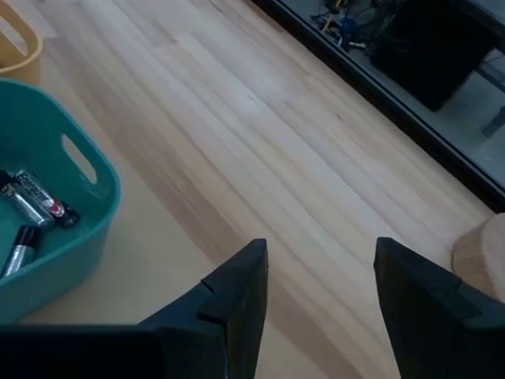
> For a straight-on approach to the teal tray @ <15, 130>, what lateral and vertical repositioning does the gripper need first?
6.1 inches to the left, then 0.9 inches up.
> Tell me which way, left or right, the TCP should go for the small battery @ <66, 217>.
Left.
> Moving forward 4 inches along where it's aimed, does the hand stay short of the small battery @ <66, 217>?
No.
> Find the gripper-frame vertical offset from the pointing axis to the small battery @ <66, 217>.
1.0 inches down.
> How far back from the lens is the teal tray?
About 7.3 inches.
